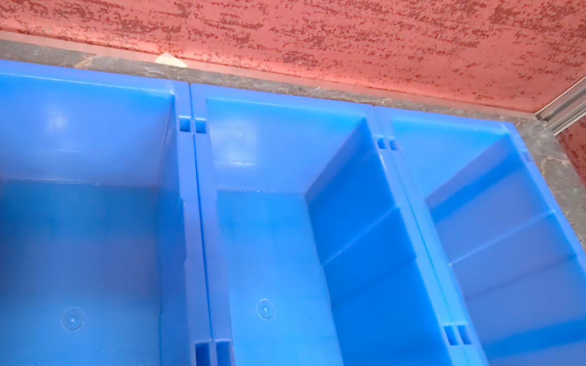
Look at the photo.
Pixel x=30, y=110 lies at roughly 9 inches from the camera.
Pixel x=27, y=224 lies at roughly 10 inches from the camera.
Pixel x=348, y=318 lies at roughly 12 inches from the camera.
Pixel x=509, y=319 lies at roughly 14 inches from the camera.
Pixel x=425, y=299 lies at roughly 10 inches from the camera.
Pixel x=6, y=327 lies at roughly 9 inches from the camera.
